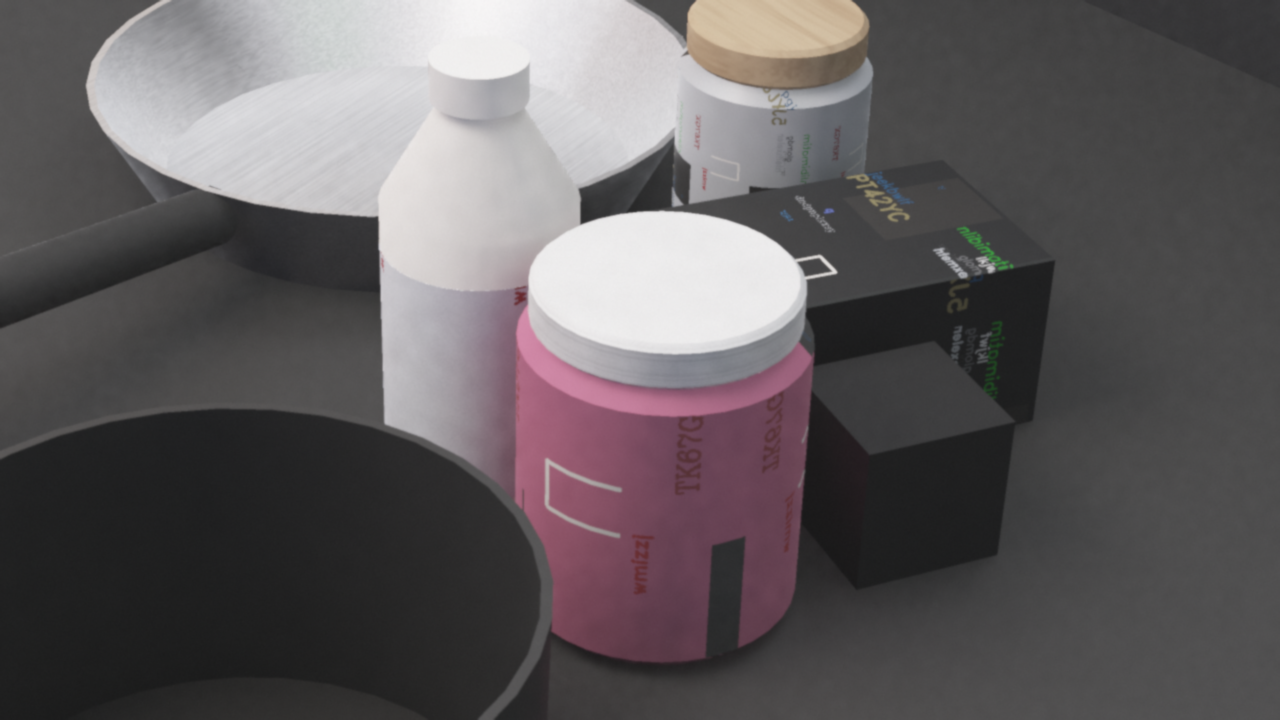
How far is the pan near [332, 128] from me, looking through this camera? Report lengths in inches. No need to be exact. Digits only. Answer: 39
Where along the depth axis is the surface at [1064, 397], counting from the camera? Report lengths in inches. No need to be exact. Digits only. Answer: 33
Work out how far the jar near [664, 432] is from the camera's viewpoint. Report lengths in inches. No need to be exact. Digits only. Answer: 26
